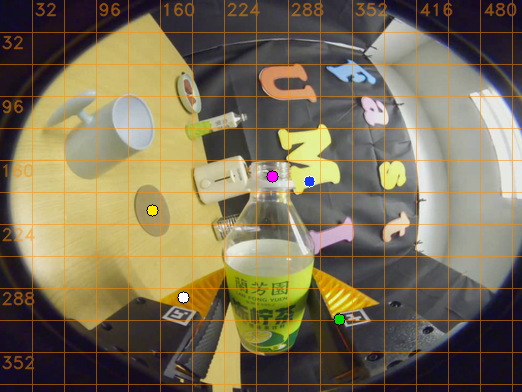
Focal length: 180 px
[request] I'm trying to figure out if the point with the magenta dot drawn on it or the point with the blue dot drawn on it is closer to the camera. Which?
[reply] point with the magenta dot drawn on it
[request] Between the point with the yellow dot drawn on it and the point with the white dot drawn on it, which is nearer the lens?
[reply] point with the white dot drawn on it
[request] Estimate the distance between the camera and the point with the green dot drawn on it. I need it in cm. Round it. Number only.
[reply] 6
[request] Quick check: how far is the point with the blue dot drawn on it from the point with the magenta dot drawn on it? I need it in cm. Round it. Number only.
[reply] 79
